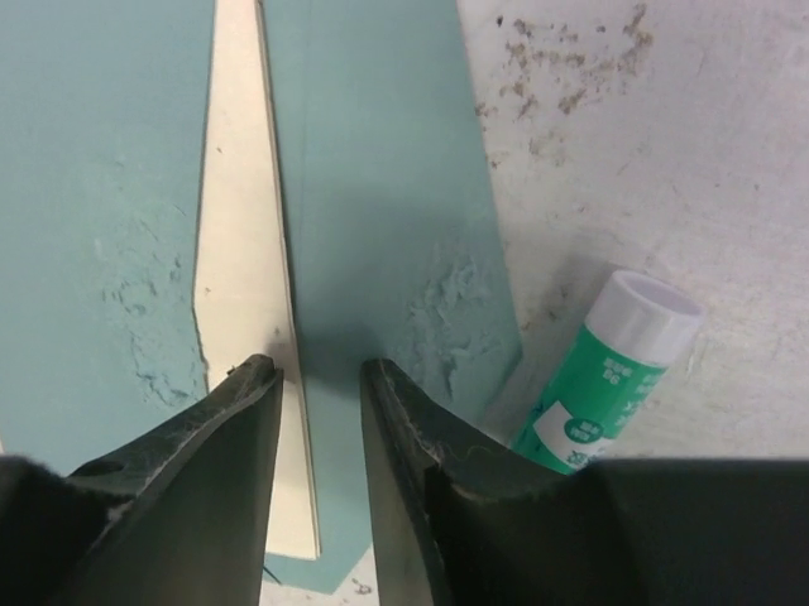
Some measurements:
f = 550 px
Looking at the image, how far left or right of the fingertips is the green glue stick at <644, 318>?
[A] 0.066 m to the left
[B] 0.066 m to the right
[B] 0.066 m to the right

